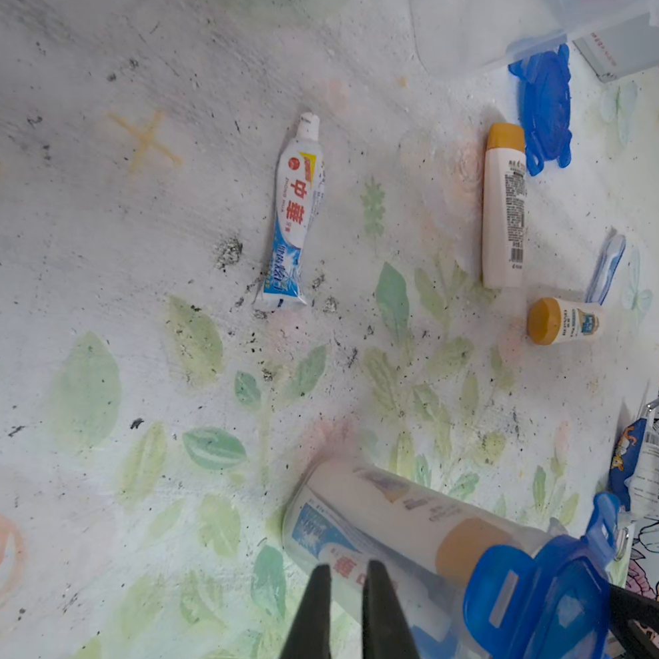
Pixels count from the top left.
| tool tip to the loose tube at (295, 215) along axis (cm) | 18 |
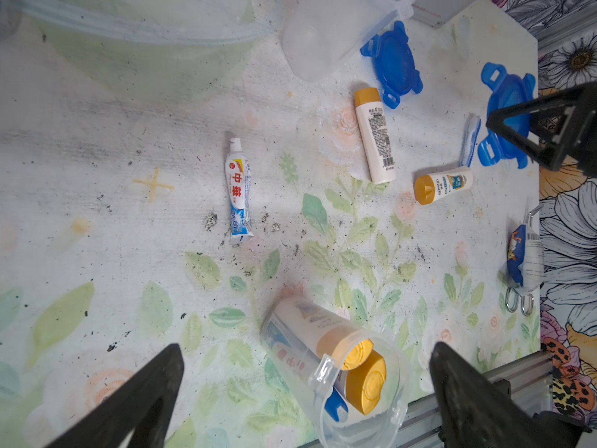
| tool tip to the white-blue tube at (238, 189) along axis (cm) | 18 |
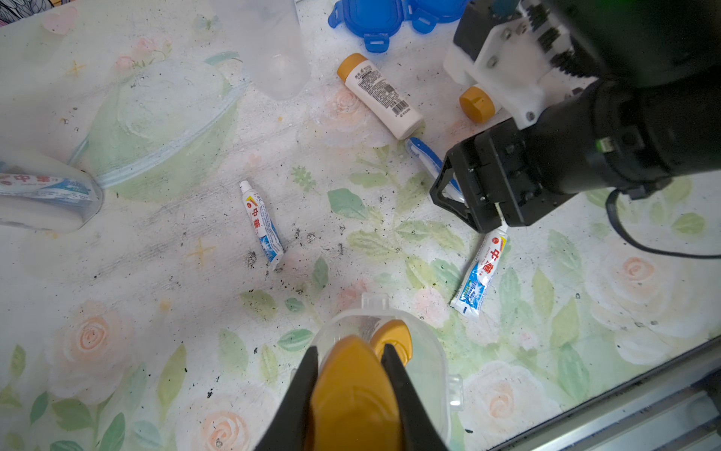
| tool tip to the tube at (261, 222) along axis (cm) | 18 |
